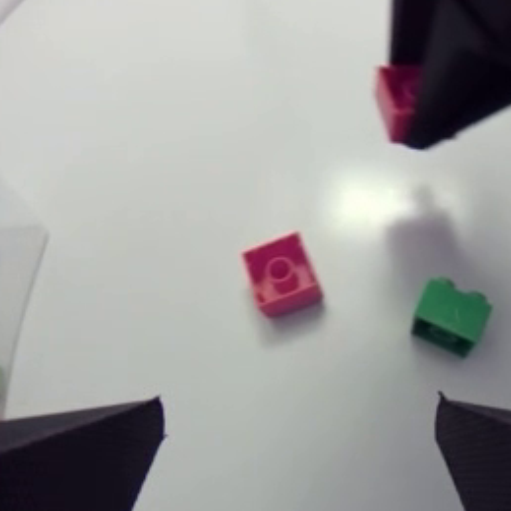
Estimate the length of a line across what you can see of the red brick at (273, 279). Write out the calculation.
True size ≈ 3.3 cm
Endpoints: (250, 288), (310, 265)
Size in the image = √((310 - 250)² + (288 - 265)²) = 64 px
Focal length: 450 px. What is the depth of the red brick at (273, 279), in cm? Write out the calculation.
Distance from the camera = focal length × true size / size in the image = 450 × 3.3 / 64 = 23.2 cm
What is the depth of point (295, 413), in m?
0.21
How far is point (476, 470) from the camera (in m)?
0.09
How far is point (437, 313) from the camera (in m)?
0.19
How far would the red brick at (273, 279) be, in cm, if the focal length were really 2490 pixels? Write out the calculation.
Distance from the camera = focal length × true size / size in the image = 2490 × 3.3 / 64 = 128.4 cm
